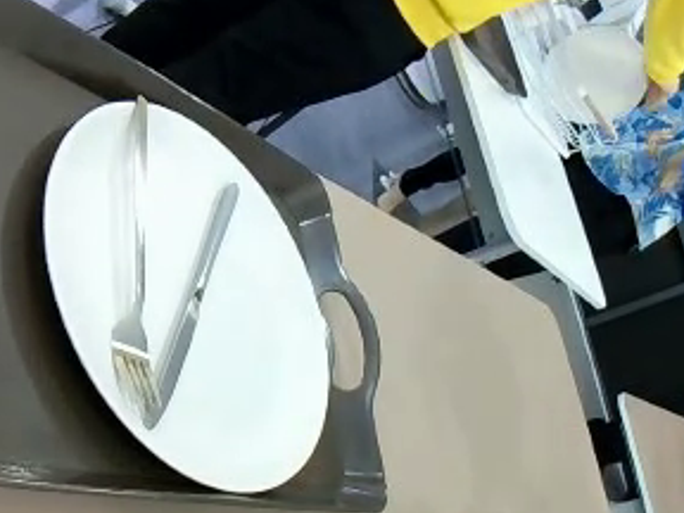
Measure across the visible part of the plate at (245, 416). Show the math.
True size ≈ 25.1 cm
Edge pixels: (98, 107), (271, 488)
Apparent size = sqrt((271 - 98)^2 + (488 - 107)^2) = 418 px
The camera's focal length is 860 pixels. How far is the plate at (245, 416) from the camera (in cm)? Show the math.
Depth = focal length * true size / apparent size = 860 * 25.1 / 418 = 51.6 cm
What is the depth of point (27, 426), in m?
0.397
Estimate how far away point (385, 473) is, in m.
0.640
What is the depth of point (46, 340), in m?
0.425
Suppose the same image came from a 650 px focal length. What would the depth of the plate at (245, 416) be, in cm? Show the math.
Depth = focal length * true size / apparent size = 650 * 25.1 / 418 = 39.0 cm
